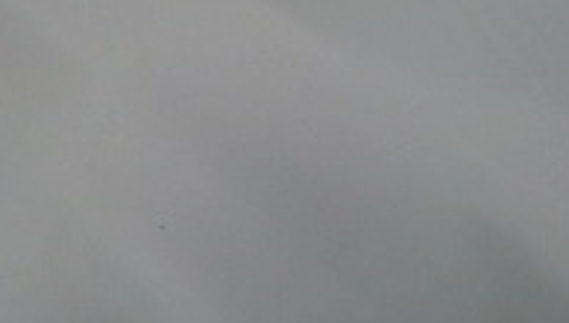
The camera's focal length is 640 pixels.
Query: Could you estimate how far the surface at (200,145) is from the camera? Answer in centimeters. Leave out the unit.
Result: 16.9
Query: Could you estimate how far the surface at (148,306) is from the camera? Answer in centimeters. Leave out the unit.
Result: 13.9
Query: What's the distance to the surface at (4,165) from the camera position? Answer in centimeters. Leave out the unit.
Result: 16.7
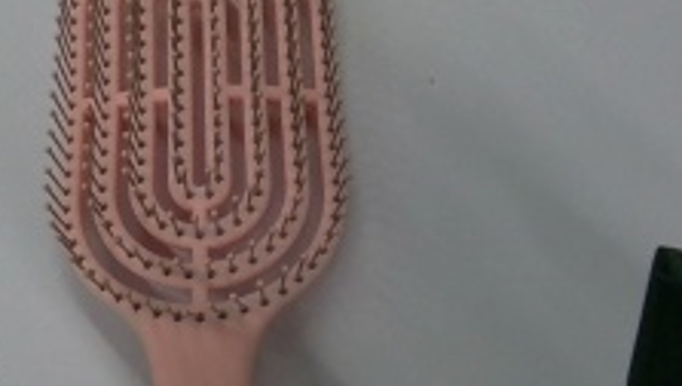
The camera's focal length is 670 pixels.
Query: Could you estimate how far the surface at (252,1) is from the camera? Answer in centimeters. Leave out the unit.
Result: 17.6
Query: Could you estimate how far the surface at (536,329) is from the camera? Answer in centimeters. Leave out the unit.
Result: 17.1
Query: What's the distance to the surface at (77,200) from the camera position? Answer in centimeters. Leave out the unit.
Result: 15.4
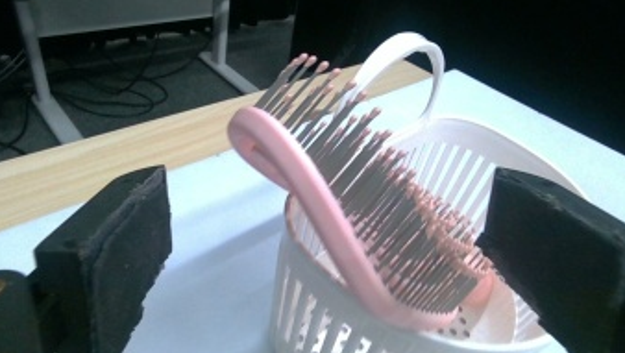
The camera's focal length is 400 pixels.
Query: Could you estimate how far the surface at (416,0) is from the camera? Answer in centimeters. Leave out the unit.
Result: 145.9
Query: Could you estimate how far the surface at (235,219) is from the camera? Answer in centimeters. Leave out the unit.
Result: 28.8
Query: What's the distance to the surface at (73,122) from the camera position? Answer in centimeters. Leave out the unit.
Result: 133.9
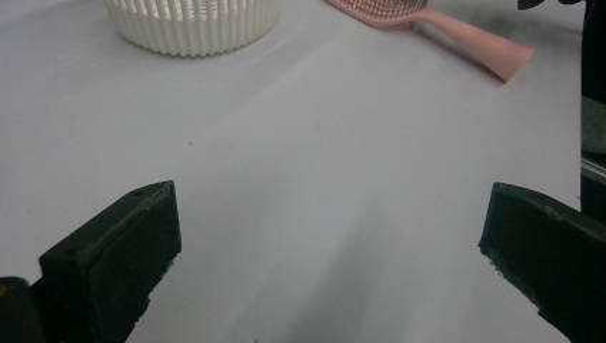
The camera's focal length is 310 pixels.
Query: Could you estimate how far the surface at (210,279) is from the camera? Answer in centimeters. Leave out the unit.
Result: 14.4
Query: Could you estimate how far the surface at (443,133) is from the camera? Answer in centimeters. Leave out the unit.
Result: 22.7
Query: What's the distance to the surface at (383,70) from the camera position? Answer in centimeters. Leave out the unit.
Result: 26.7
